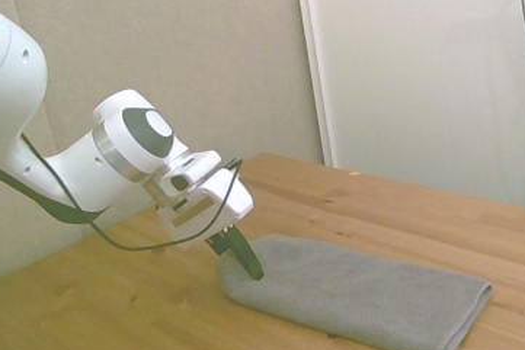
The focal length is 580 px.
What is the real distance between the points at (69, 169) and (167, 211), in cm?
19.8
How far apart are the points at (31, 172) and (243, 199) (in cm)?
27.1
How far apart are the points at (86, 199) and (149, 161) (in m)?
0.091
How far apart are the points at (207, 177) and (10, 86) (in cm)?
31.6
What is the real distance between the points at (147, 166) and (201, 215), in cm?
13.7
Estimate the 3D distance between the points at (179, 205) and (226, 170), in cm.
9.4
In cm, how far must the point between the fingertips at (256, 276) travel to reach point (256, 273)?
1.9
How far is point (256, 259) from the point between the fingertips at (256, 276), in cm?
3.1
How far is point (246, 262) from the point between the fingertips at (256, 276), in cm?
3.9
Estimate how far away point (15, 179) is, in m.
0.671
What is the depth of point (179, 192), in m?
0.829
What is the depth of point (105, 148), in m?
0.741
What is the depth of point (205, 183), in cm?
80.8
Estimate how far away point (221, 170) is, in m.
0.832
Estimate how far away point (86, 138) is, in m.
0.759
